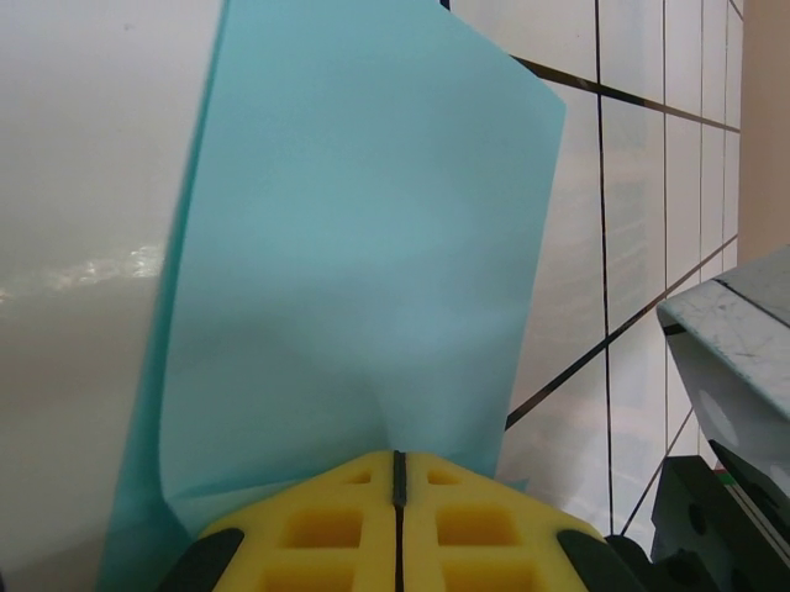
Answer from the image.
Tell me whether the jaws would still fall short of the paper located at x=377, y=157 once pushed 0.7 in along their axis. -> Yes
